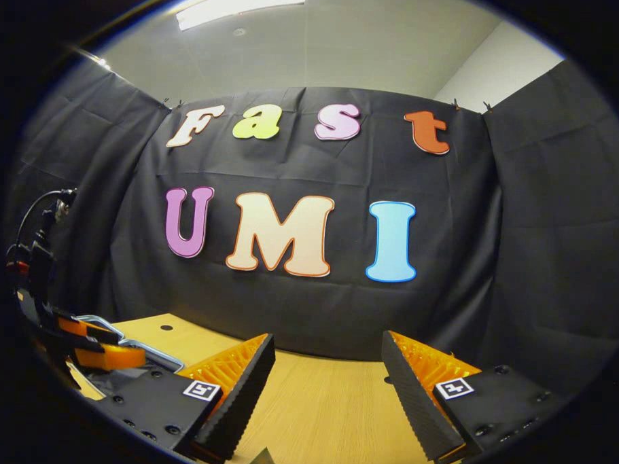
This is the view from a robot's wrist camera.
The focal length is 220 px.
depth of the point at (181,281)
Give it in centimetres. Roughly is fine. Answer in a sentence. The depth is 75 centimetres.
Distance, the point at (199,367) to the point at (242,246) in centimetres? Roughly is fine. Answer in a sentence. The distance is about 67 centimetres.
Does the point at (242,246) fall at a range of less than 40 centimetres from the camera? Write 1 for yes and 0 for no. 0
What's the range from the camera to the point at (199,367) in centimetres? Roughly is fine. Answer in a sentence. The point at (199,367) sits about 9 centimetres away.
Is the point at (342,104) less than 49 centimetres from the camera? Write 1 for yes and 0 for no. 0
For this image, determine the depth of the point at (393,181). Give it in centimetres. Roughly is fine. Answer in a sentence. I'd estimate 74 centimetres.
